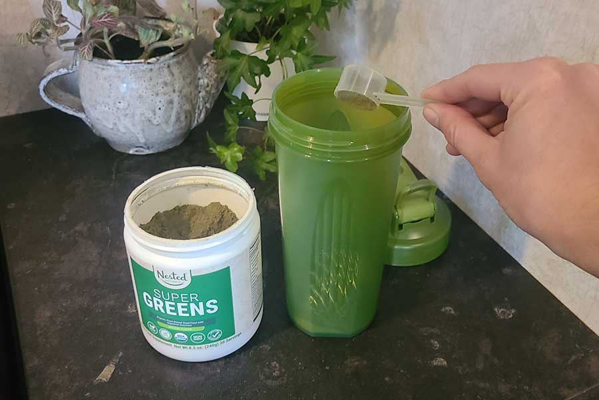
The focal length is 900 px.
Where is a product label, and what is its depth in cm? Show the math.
Pixel: (186, 305)
Opposite edges: (136, 289), (233, 319)
Apparent size = √((233 − 136)² + (319 − 289)²) = 102 px
Actual size ≈ 7.3 cm
Distance = focal length × actual size ÷ apparent size = 900 × 7.3 ÷ 102 = 64.4 cm
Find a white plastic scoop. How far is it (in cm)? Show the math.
Pixel: (370, 90)
Opposite edges: (339, 81), (432, 102)
Apparent size = √((432 − 339)² + (102 − 81)²) = 95 px
Actual size ≈ 6.8 cm
Distance = focal length × actual size ÷ apparent size = 900 × 6.8 ÷ 95 = 64.4 cm
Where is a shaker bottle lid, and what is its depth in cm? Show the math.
Pixel: (417, 222)
Opposite edges: (404, 159), (416, 265)
Apparent size = √((416 − 404)² + (265 − 159)²) = 107 px
Actual size ≈ 9.1 cm
Distance = focal length × actual size ÷ apparent size = 900 × 9.1 ÷ 107 = 76.5 cm
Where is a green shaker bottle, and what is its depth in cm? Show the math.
Pixel: (334, 199)
Opposite edges: (332, 69), (336, 335)
Apparent size = √((336 − 332)² + (335 − 69)²) = 266 px
Actual size ≈ 19.3 cm
Distance = focal length × actual size ÷ apparent size = 900 × 19.3 ÷ 266 = 65.3 cm
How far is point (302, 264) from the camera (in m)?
0.675
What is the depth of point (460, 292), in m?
0.749
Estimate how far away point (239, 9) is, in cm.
81.6
